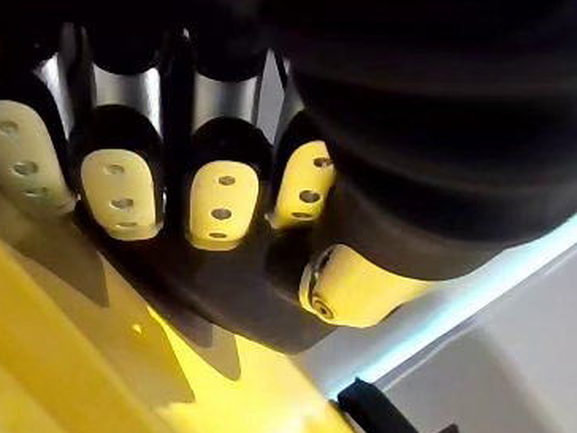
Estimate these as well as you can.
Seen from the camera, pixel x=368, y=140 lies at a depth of 0.066 metres.
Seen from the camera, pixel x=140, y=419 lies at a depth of 0.095 metres.
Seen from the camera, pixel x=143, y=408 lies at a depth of 0.099 metres.
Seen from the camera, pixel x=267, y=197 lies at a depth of 0.112 metres.
